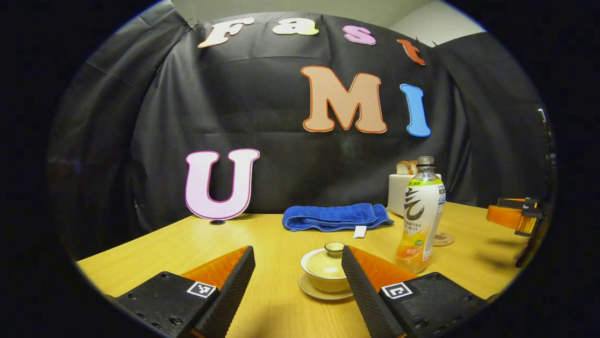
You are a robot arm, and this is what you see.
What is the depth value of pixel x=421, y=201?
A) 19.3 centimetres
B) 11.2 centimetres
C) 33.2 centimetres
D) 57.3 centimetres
A
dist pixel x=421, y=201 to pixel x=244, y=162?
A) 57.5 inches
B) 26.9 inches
B
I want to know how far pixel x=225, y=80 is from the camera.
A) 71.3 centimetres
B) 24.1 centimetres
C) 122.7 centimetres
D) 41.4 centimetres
A
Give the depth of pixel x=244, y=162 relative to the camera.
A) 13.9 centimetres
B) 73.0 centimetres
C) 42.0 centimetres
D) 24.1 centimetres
B
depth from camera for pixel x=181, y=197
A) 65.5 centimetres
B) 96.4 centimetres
A
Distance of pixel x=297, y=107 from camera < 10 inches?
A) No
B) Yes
A
